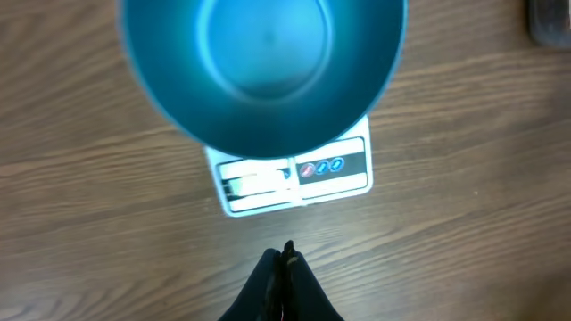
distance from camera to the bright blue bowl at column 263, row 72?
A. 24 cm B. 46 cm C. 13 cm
A

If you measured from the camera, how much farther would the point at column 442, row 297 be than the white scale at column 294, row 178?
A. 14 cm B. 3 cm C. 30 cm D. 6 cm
D

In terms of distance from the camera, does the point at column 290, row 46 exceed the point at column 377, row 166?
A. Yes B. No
B

